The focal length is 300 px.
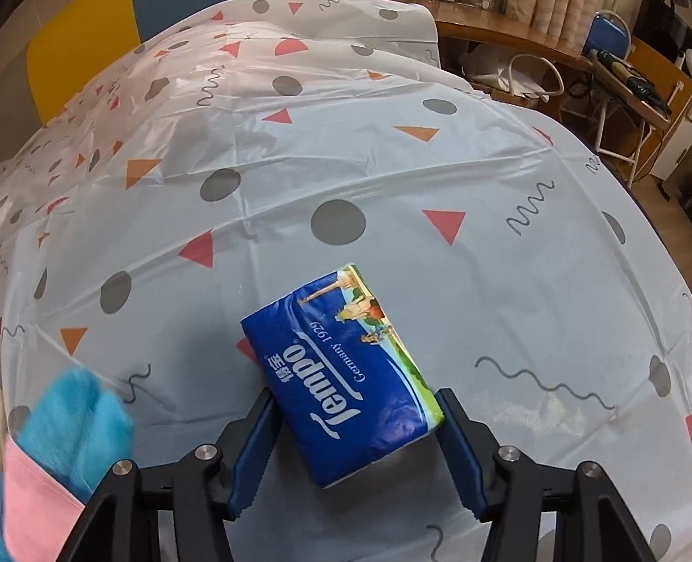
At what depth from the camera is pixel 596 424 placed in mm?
105

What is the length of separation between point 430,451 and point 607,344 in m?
0.126

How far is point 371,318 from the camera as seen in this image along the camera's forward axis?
10.8cm

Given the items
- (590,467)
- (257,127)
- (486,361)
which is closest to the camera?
(590,467)

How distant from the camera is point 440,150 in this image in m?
0.203

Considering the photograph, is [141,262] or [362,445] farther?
[141,262]

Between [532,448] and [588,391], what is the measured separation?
0.157ft

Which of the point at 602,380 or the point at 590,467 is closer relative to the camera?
the point at 590,467

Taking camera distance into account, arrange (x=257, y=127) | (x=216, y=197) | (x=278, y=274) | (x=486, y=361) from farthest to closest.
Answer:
1. (x=257, y=127)
2. (x=216, y=197)
3. (x=278, y=274)
4. (x=486, y=361)

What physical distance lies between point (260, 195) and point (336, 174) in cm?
5.1

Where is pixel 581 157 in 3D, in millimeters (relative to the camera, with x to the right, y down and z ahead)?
(224, -129, 210)

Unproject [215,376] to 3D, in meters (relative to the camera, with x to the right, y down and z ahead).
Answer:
(-0.064, 0.045, 0.133)

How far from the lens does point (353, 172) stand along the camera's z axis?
192mm

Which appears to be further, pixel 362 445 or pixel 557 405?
pixel 557 405

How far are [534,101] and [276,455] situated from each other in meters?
0.871

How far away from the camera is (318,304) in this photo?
4.41 inches

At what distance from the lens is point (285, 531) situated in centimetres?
9.5

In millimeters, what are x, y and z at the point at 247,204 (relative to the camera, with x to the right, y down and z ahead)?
(-63, -50, 183)

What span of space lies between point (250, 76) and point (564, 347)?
334 mm

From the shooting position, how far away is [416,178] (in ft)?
0.618

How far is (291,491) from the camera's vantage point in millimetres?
105

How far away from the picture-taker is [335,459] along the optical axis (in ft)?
0.281

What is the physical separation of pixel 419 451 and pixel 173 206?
0.706 feet
